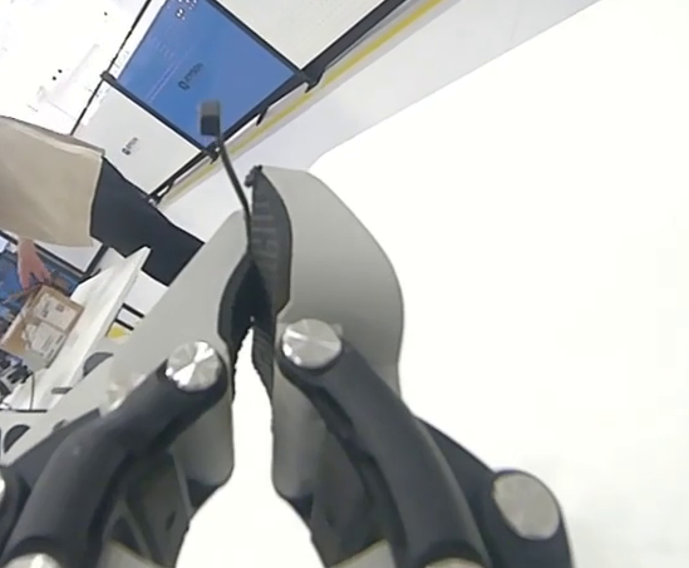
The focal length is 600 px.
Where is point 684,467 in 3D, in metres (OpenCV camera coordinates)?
(0.139, 0.073, 0.268)

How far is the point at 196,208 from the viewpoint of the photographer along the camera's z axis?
3567mm

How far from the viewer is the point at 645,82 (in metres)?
0.40

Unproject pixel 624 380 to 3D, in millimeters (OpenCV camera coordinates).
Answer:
(134, 44, 306)

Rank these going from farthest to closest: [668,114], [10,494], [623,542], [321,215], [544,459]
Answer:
[668,114], [544,459], [623,542], [321,215], [10,494]

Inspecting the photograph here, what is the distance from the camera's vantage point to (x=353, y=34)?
2819mm

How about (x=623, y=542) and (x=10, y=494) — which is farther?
(x=623, y=542)

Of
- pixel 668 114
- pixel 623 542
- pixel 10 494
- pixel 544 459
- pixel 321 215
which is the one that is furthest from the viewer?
pixel 668 114

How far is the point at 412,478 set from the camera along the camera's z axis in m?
0.07

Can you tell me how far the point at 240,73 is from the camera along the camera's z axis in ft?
10.57

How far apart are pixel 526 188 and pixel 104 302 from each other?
4.717 ft

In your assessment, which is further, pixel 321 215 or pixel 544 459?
pixel 544 459

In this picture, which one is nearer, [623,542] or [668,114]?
[623,542]

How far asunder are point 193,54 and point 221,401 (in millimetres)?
3511

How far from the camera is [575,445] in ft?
1.00

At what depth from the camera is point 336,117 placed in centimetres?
263.4

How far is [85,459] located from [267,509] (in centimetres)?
41.6

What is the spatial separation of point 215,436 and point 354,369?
23 millimetres

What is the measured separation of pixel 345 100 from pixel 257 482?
7.818ft

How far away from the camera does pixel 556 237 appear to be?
385 mm

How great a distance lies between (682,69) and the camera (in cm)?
38.0

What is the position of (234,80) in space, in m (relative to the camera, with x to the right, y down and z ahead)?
(-0.654, -1.246, 3.286)

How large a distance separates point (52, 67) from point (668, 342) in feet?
19.86
